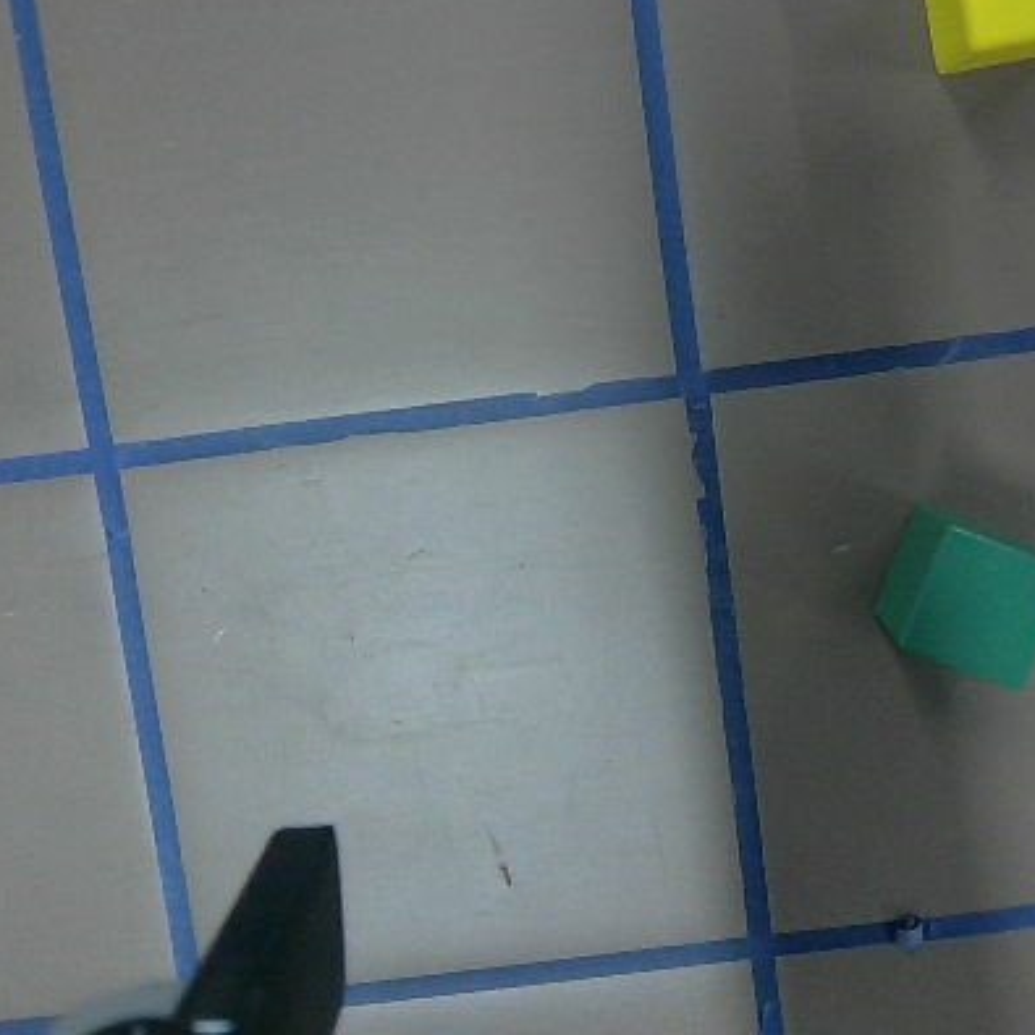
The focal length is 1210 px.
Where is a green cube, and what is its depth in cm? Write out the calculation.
Position in the image: (970, 601)
Opposite edges: (943, 662), (995, 539)
Apparent size = sqrt((995 - 943)^2 + (662 - 539)^2) = 134 px
Real size ≈ 5.0 cm
Distance from the camera = focal length * real size / apparent size = 1210 * 5.0 / 134 = 45.1 cm
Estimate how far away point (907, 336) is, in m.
0.483
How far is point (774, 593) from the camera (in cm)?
49.4
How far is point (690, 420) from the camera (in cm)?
48.7
